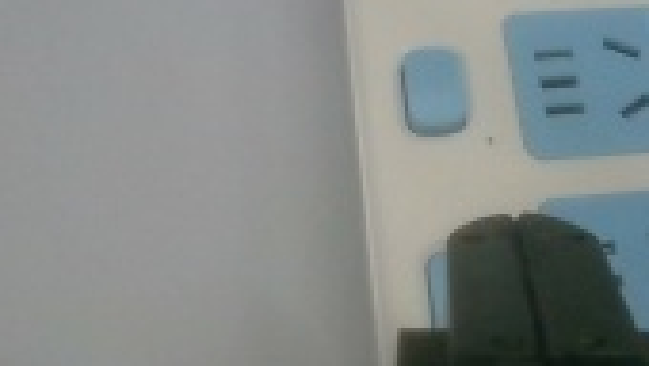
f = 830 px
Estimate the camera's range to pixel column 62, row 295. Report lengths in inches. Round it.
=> 7 in
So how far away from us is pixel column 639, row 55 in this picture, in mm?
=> 165 mm
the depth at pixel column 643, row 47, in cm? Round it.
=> 17 cm
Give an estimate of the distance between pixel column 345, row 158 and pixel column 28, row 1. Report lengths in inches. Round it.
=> 3 in
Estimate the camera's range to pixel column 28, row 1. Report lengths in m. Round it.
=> 0.22 m
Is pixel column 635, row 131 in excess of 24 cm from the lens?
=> no
